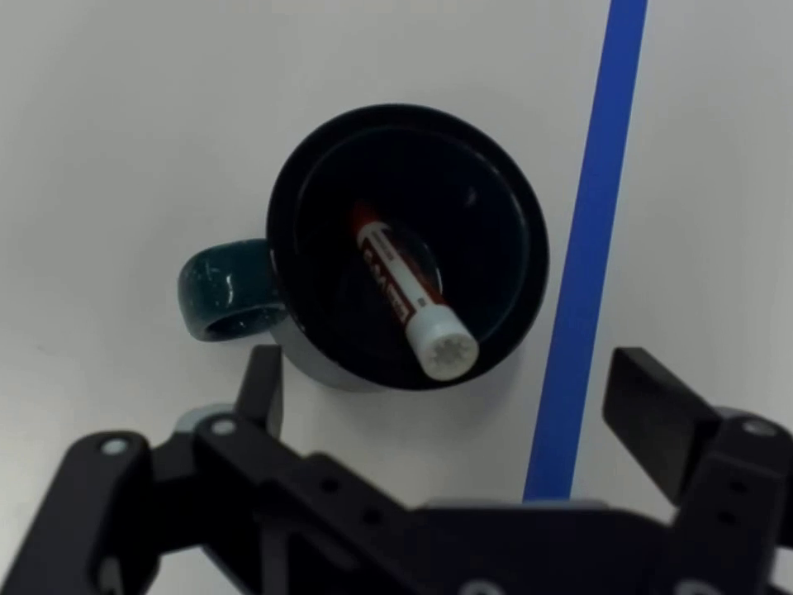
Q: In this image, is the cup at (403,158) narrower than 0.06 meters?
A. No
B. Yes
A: A
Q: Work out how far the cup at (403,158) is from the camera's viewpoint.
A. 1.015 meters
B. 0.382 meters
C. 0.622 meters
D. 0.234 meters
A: D
